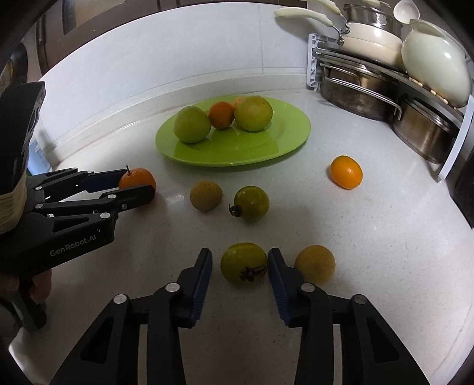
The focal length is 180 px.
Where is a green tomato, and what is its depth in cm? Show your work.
Pixel: (251, 199)
Opposite edges: (234, 198), (268, 208)
Apparent size = sqrt((268 - 234)^2 + (208 - 198)^2) = 35 px
Actual size: about 2.7 cm
Distance = focal length * actual size / apparent size = 180 * 2.7 / 35 = 13.9 cm
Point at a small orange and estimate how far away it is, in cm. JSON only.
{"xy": [346, 171], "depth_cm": 15.0}
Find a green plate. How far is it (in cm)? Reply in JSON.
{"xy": [233, 146], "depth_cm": 21.6}
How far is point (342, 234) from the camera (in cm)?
13.4
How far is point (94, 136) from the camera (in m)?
0.312
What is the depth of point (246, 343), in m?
0.089
